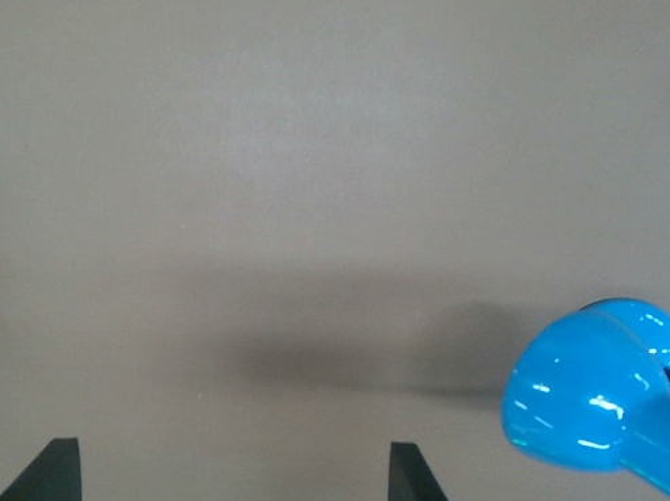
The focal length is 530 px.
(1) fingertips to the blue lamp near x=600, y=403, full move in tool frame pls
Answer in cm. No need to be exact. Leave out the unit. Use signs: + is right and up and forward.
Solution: (+21, -4, +15)
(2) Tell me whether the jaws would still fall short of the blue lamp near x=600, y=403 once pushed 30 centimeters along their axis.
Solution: Nope.
